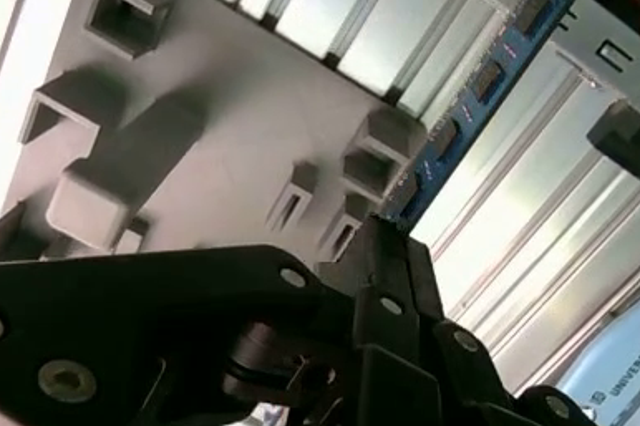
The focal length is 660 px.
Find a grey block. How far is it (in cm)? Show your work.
Position in the image: (297, 194)
Edges: (276, 230), (313, 165)
Size in pixels = √((313 − 276)² + (230 − 165)²) = 75 px
Actual size ≈ 4.4 cm
Distance from the camera = focal length × actual size ÷ size in pixels = 660 × 4.4 ÷ 75 = 38.7 cm
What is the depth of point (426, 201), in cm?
16.6
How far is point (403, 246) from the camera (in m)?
0.153
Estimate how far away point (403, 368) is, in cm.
10.0
